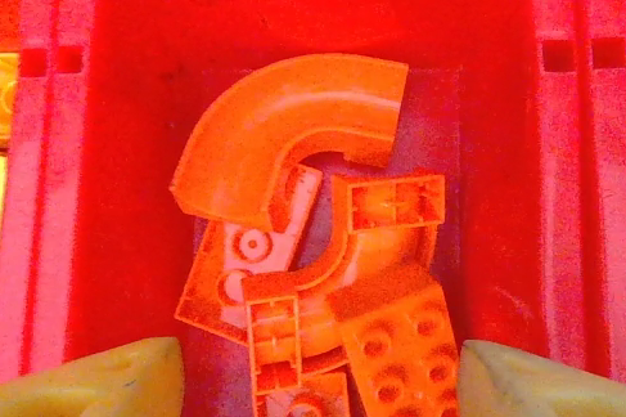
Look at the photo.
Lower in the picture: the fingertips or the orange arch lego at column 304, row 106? In the picture, the fingertips appear lower than the orange arch lego at column 304, row 106.
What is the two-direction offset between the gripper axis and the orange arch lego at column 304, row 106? It's 0.5 centimetres to the left and 2.2 centimetres up.
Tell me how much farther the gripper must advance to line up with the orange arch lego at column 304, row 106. About 8.4 centimetres, forward only.
